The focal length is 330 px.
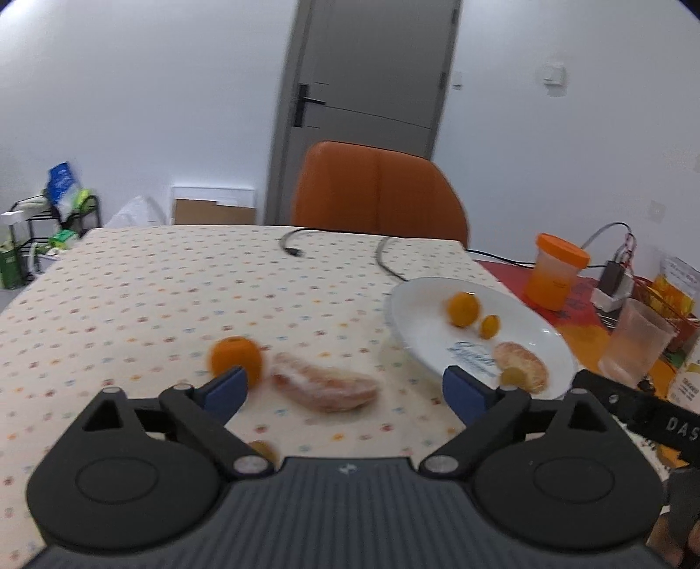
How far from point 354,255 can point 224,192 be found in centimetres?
134.0

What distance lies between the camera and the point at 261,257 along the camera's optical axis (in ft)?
1.428

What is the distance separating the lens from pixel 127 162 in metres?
1.355

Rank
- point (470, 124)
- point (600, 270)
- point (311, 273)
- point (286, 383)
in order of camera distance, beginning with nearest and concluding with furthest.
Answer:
point (286, 383) < point (311, 273) < point (600, 270) < point (470, 124)

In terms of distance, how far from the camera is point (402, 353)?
12.14 inches

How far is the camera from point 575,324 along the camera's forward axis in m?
0.442

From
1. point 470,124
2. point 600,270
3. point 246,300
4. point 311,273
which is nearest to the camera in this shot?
point 246,300

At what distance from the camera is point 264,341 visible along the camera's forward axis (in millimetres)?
287

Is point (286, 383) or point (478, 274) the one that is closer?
point (286, 383)

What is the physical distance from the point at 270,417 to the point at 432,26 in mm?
1999

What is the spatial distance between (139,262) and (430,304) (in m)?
0.371

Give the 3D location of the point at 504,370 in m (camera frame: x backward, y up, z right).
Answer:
(-0.269, -0.072, 0.144)

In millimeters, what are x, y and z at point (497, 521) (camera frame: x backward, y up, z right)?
(-41, -39, 26)

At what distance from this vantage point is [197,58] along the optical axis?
119.8 cm

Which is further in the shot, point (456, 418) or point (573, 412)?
point (456, 418)

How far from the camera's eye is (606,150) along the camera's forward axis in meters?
0.675

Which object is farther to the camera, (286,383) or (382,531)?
(286,383)

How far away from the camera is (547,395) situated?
242 millimetres

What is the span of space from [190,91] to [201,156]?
37.0cm

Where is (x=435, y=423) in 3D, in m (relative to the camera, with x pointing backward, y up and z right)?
(-0.233, -0.102, 0.068)

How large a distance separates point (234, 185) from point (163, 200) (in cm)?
41.0

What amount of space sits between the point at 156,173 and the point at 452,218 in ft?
4.937

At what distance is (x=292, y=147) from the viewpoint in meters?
1.545
